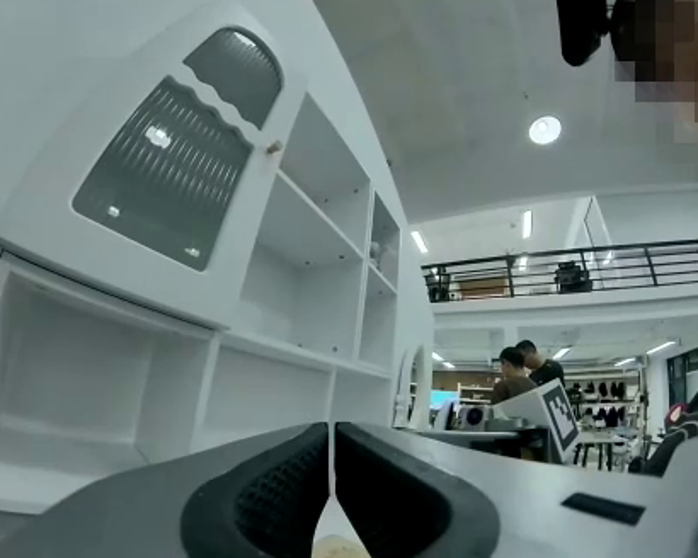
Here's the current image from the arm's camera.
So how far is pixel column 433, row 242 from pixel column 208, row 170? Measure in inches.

290.3

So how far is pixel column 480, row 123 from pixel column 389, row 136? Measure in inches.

74.5

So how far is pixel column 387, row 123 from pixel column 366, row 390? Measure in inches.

216.6

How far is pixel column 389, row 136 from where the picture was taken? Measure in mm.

5203

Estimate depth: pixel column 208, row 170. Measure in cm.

35.2

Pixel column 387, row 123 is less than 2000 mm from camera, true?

no

